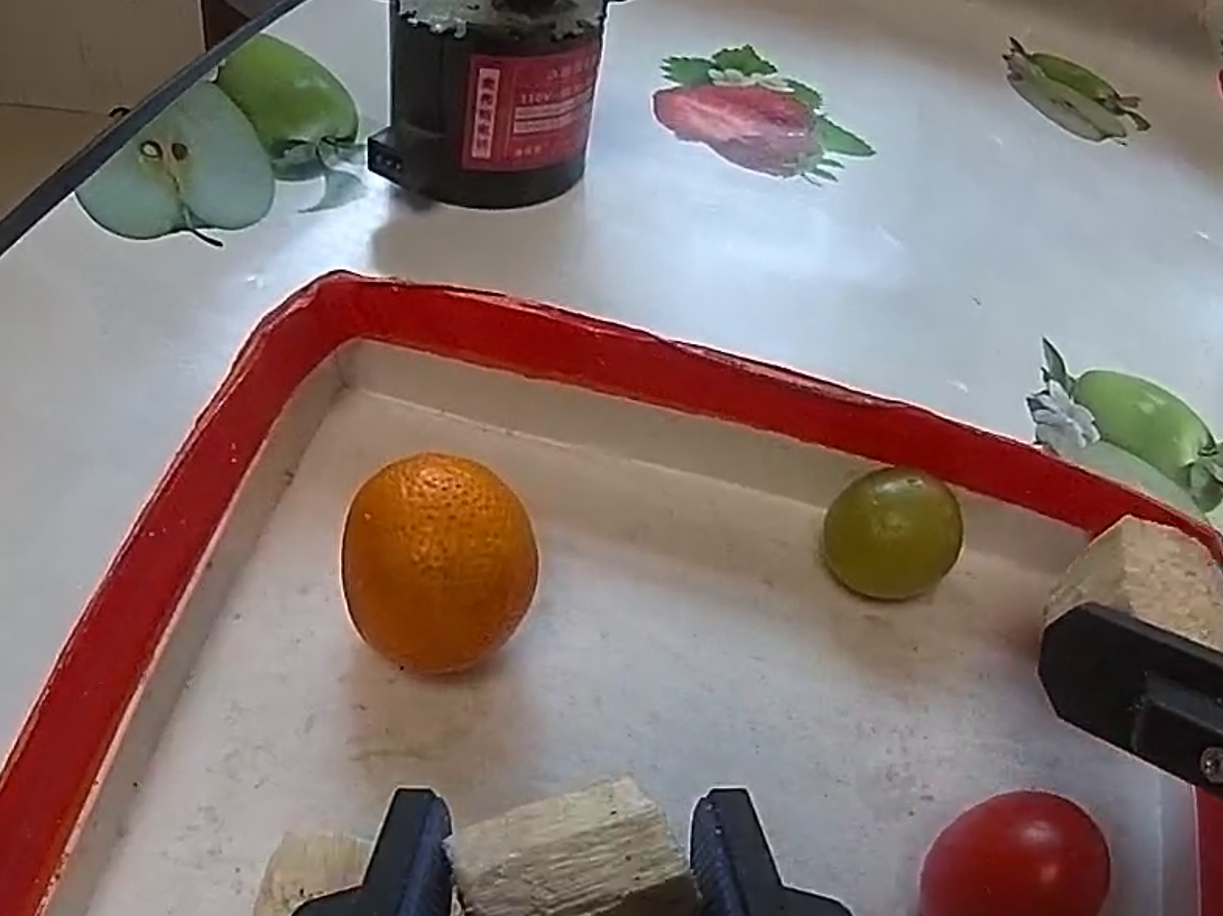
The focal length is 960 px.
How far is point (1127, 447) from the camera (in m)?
0.227
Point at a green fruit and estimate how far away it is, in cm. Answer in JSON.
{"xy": [896, 522], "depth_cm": 17.3}
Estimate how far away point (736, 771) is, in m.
0.163
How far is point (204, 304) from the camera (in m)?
0.212
